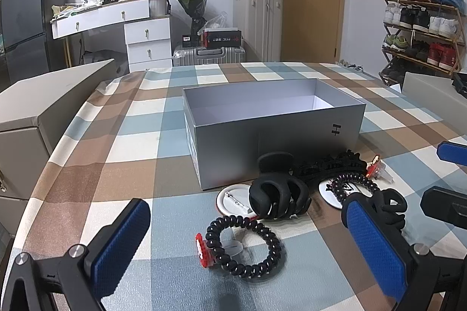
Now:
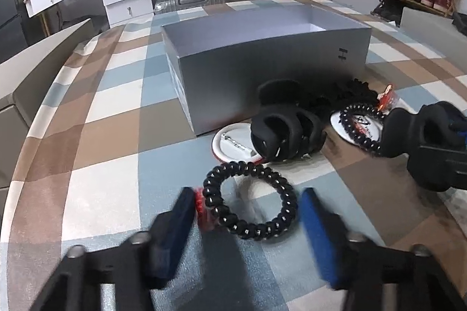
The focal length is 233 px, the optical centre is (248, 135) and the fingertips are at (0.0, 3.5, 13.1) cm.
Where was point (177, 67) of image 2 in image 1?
[193, 132]
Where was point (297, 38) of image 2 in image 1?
[297, 116]
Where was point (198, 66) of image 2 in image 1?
[211, 134]
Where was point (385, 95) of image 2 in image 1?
[373, 164]
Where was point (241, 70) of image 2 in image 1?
[247, 141]
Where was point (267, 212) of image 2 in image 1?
[256, 257]
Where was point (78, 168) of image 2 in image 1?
[97, 201]
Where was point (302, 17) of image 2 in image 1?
[307, 90]
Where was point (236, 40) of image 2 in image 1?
[247, 115]
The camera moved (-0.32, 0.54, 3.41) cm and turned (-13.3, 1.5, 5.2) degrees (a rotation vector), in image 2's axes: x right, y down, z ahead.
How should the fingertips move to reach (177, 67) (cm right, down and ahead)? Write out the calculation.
In image 1: (193, 132)
Lens distortion: too large to triangulate
Depth ≈ 14.0 cm
Right of the camera ≈ -4.5 cm
Down from the camera ≈ -4.4 cm
Offset = (right, down, depth) − fingertips = (-4.5, -4.4, 14.0) − (0.0, 3.5, 13.1) = (-4.5, -7.9, 0.9) cm
Between the fingers? no
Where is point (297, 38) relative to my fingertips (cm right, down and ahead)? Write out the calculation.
In image 1: (297, 116)
Lens distortion: too large to triangulate
Depth ≈ 15.6 cm
Right of the camera ≈ 3.6 cm
Down from the camera ≈ -7.1 cm
Offset = (right, down, depth) − fingertips = (3.6, -7.1, 15.6) − (0.0, 3.5, 13.1) = (3.6, -10.6, 2.5) cm
Between the fingers? no
